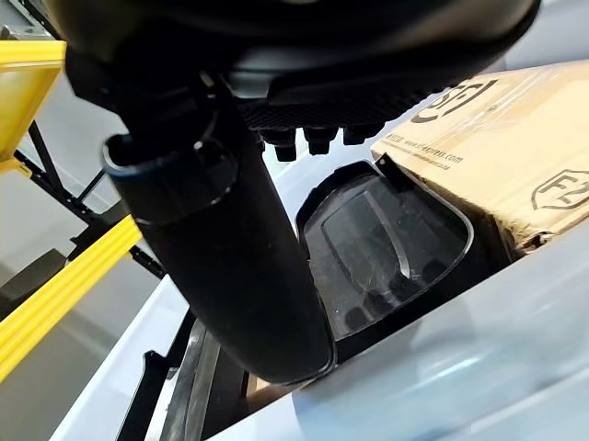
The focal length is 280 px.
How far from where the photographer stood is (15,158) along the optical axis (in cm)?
79.7

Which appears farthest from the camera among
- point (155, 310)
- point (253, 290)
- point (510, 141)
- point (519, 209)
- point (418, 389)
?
point (155, 310)

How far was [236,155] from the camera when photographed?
0.173 ft

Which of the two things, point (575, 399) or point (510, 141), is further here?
point (510, 141)

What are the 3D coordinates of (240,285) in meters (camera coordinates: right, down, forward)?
(-0.012, 0.013, 0.062)

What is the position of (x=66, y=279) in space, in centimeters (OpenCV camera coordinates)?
(-36.0, 8.2, 44.2)

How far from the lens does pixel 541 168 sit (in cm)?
15.2

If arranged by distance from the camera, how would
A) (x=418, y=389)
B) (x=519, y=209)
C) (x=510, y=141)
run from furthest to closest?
1. (x=510, y=141)
2. (x=519, y=209)
3. (x=418, y=389)

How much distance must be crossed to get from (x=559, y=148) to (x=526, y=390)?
14.2 cm

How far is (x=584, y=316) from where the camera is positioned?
8.0cm

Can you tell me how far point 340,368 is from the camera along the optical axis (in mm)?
104

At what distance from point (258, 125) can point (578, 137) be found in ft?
0.62

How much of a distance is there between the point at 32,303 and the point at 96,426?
226mm

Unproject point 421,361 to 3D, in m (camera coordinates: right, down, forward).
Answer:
(0.042, 0.044, 0.091)

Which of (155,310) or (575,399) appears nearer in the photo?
(575,399)

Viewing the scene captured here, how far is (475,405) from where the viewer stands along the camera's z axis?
89 mm

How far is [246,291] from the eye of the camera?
0.06 meters

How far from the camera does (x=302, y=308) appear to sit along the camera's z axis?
2.74 inches

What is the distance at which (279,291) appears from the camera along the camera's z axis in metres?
0.07

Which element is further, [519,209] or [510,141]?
[510,141]

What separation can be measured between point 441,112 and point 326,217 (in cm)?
19.3

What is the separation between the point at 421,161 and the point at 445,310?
215mm

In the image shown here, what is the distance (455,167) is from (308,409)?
205mm
